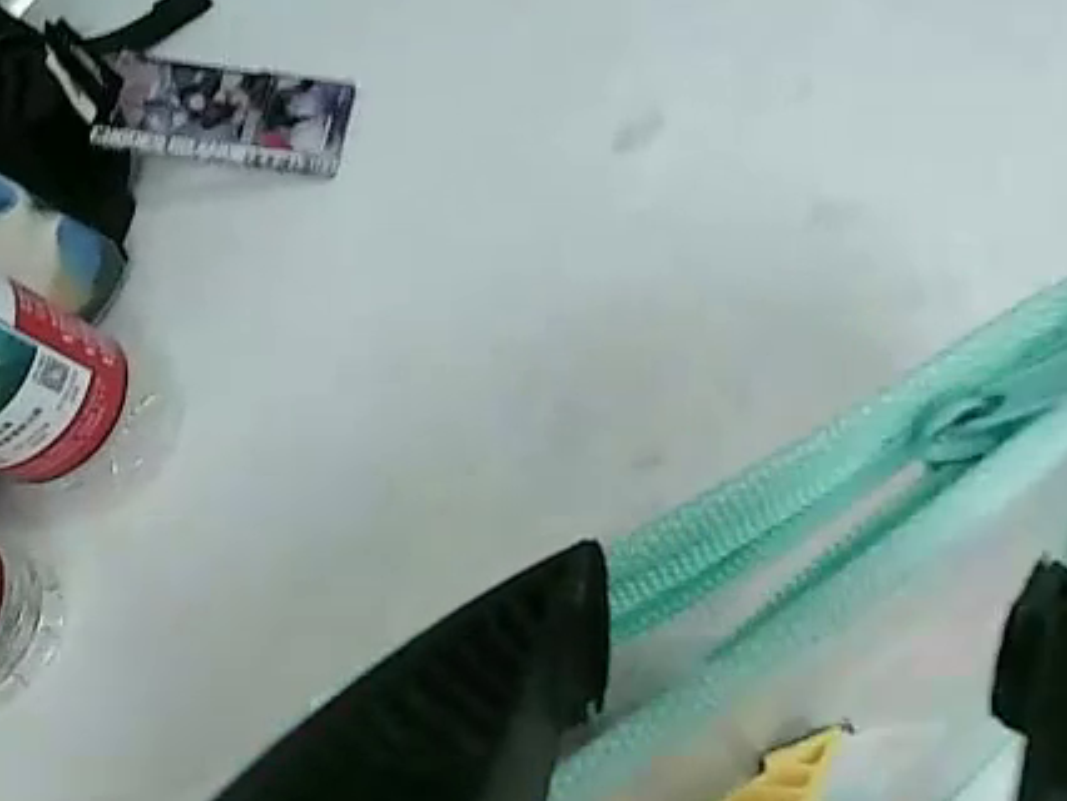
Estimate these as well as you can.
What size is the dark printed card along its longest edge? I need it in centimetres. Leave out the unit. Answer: 9.6
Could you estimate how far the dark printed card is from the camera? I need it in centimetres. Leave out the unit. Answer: 49.7
